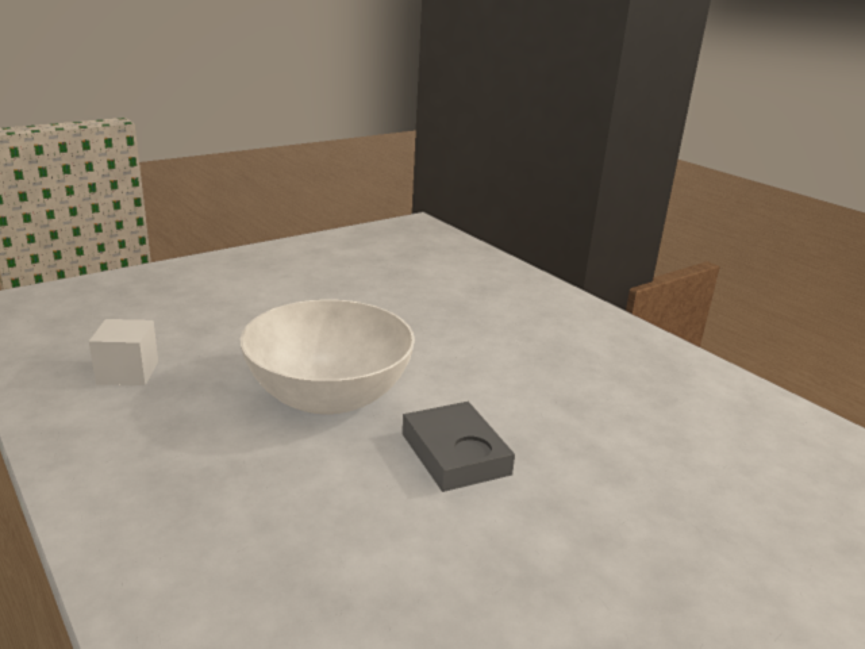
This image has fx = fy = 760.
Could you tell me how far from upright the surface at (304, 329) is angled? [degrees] 27 deg.
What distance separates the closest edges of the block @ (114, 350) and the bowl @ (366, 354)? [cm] 12 centimeters.
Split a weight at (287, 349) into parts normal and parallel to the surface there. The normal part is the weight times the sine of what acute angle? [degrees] 38 deg.
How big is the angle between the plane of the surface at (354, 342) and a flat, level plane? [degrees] 53 deg.
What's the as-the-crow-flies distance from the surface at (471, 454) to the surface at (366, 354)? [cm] 23 centimeters.
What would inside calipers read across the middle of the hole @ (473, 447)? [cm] 4 centimeters.
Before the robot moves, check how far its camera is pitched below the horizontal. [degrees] 27 deg.
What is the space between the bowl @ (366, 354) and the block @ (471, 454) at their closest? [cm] 3 centimeters.
